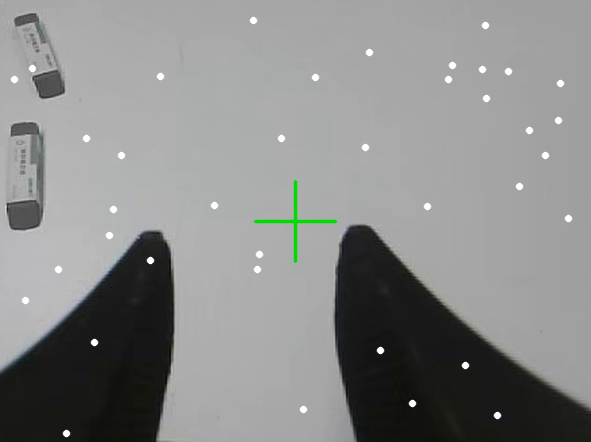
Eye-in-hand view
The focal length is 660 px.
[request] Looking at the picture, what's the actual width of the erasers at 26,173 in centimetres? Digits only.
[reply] 1.8
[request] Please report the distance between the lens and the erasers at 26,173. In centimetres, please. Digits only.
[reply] 35.4
